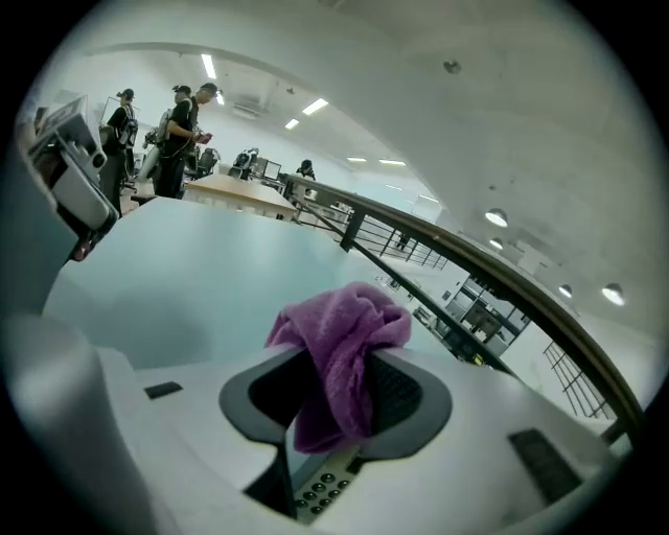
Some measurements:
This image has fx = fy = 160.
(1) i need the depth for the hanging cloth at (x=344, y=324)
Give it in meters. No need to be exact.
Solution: 0.09 meters
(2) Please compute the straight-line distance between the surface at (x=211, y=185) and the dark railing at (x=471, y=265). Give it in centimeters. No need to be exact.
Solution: 151 centimeters
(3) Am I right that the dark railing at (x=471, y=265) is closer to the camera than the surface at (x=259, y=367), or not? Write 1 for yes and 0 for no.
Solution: 0
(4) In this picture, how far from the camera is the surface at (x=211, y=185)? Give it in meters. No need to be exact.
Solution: 0.89 meters
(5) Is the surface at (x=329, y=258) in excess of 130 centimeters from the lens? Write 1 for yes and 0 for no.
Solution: 0
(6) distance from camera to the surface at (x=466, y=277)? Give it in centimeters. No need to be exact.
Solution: 525 centimeters
